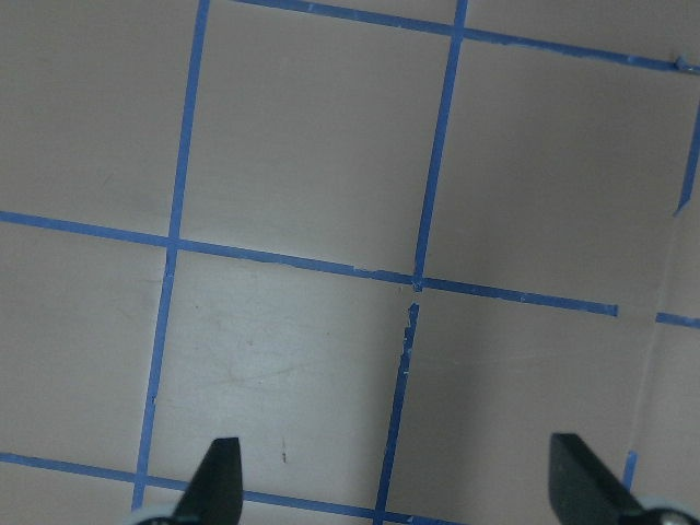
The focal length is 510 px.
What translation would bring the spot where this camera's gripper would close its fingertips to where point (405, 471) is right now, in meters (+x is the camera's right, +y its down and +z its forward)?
(0.040, 0.149, 0.344)

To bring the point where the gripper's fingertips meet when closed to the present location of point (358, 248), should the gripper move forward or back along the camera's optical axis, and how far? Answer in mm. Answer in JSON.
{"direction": "forward", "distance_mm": 329}

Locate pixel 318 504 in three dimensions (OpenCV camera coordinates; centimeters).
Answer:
(-3.4, 24.0, 50.7)

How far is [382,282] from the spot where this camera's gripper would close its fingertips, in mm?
334

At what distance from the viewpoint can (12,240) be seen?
0.489 m

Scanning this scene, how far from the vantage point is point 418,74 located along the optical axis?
0.479 m

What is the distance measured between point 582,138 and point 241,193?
32.9cm

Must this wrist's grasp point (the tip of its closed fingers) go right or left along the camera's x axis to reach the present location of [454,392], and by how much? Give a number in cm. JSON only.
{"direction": "right", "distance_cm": 8.7}

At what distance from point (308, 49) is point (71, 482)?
0.485 meters

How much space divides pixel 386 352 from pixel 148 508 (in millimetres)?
286

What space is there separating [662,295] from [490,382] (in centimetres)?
18.6

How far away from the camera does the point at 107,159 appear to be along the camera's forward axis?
1.587 ft

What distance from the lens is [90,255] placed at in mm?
490

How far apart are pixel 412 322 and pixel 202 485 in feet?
1.268

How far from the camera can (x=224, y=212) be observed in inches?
19.18

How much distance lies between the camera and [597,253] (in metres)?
0.490

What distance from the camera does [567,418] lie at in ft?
1.642

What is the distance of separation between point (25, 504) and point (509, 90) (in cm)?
62.7

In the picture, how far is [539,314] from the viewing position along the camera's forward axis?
494 millimetres

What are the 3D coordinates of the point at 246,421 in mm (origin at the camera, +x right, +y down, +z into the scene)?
(-105, 155, 501)

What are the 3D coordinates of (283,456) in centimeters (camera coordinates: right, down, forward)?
(-6.8, 19.1, 50.4)

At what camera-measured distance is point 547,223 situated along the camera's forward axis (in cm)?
48.8
